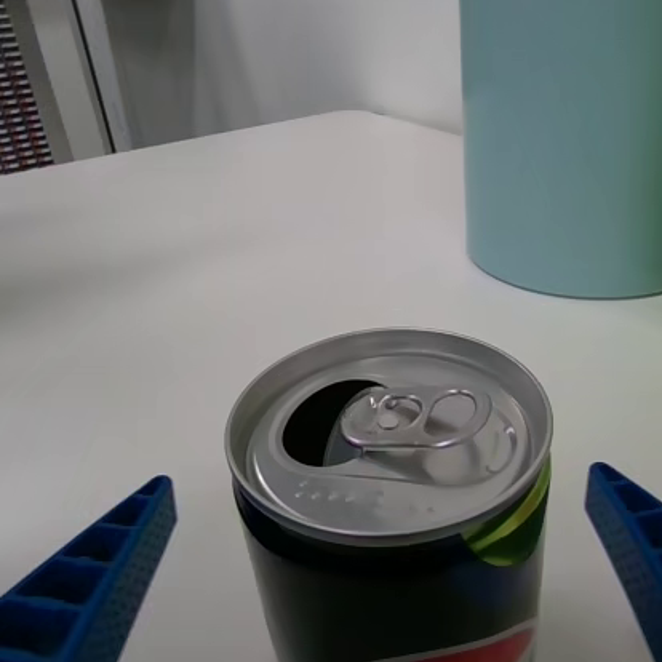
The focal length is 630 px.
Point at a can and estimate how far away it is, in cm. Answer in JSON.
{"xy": [389, 546], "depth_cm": 8.0}
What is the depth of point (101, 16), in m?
2.30
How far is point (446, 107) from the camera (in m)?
0.73
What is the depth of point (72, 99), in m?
1.32
